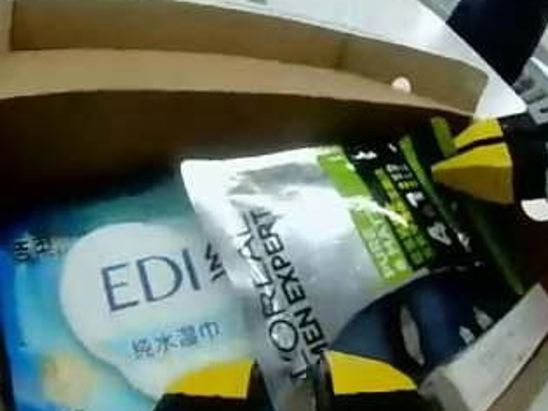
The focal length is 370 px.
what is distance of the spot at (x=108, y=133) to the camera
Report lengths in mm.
Maybe 123 mm.

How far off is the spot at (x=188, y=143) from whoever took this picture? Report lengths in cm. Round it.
Roughly 15 cm.

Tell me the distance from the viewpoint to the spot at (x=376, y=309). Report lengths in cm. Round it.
It's roughly 14 cm from the lens.

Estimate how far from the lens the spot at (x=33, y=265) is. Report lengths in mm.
That's 119 mm.

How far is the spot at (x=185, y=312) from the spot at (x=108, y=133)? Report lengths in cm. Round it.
Best guess: 7 cm.

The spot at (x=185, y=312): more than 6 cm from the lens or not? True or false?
True.

